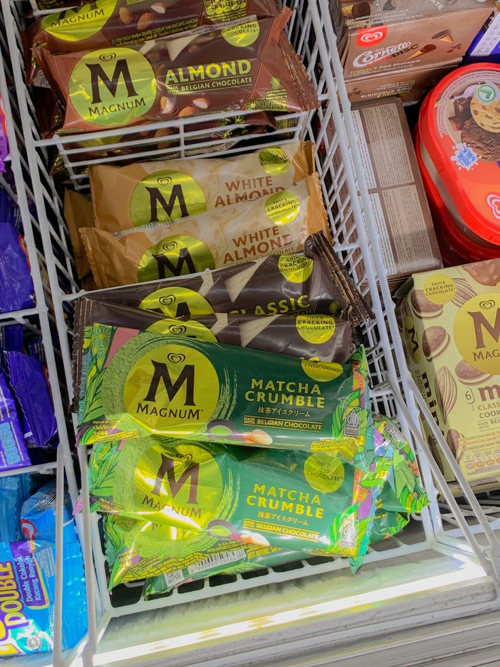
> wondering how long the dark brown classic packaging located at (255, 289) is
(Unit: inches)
6.3
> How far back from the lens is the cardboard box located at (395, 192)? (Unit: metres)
0.522
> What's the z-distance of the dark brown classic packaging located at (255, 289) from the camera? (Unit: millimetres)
427
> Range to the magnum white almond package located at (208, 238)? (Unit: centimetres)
44.5
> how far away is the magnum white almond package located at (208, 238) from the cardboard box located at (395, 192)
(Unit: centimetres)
16.4
